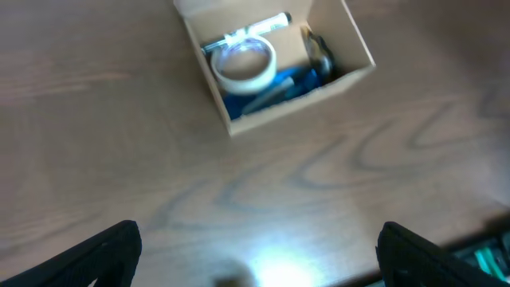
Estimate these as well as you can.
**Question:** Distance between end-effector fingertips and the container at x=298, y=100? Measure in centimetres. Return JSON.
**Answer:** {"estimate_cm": 25.1}

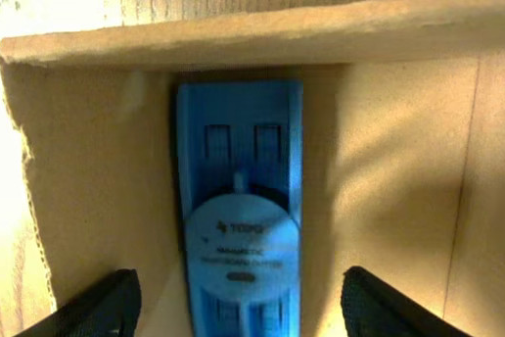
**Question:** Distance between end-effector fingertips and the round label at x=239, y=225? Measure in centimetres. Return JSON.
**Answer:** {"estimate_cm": 4.6}

